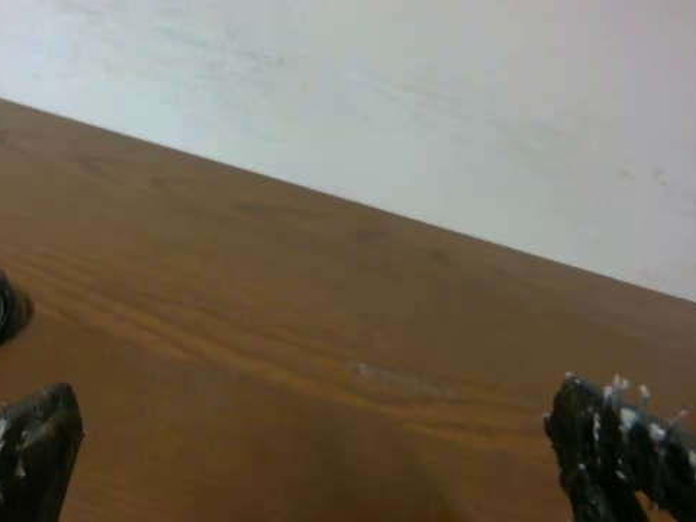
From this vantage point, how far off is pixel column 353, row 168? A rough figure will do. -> 23 inches
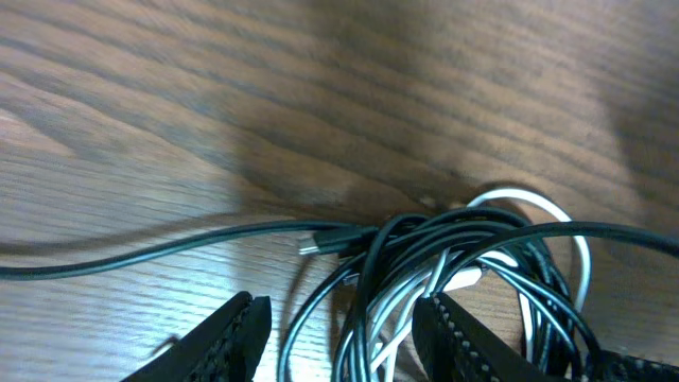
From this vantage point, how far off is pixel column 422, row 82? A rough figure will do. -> 6 inches
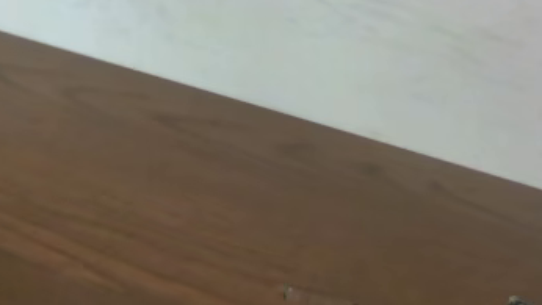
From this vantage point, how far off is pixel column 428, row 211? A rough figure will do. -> 20 inches
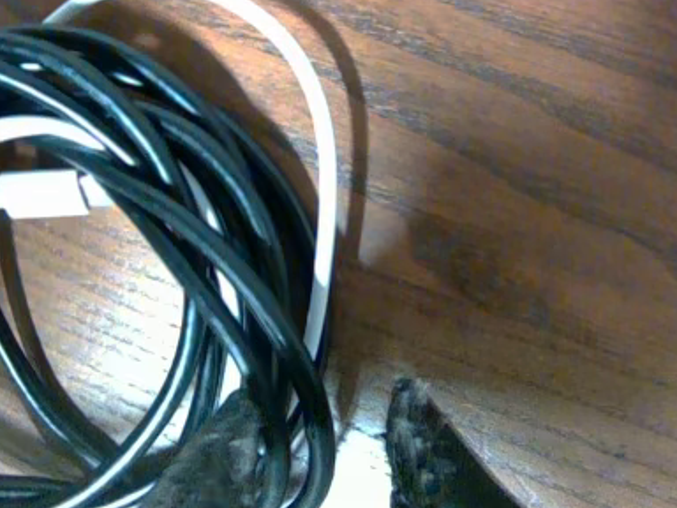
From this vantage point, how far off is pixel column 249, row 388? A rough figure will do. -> 4 inches
